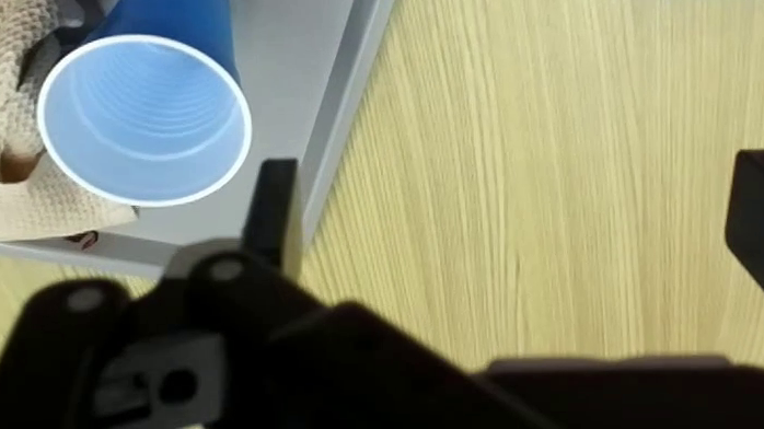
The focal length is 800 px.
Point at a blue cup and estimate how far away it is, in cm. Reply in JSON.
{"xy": [141, 103], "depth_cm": 41.8}
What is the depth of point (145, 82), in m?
0.428
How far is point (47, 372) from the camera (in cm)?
9.1
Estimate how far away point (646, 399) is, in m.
0.088
